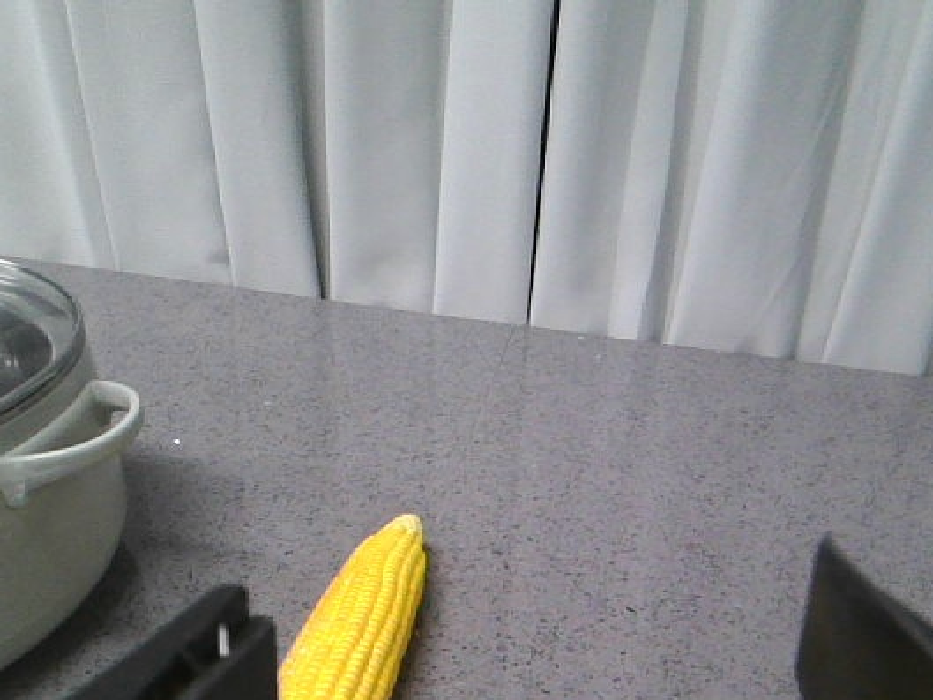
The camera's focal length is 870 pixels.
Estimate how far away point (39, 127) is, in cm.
79.4
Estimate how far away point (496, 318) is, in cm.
80.4
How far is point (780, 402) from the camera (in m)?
0.71
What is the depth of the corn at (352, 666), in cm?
38.5
